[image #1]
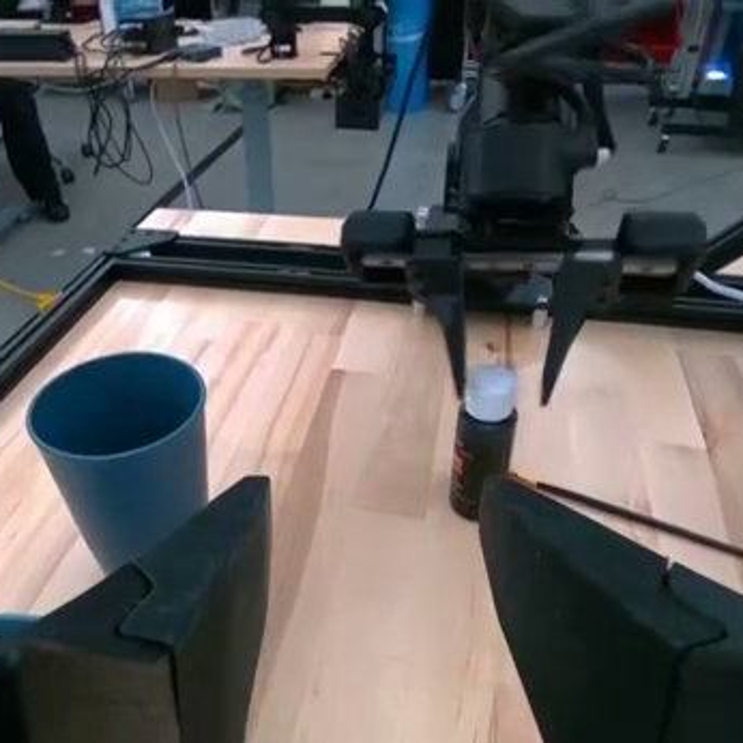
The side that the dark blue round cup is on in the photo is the left.
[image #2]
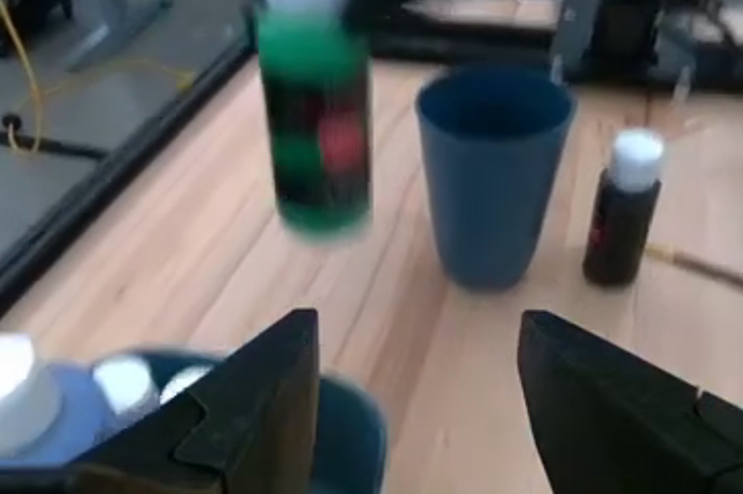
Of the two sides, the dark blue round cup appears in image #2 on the right.
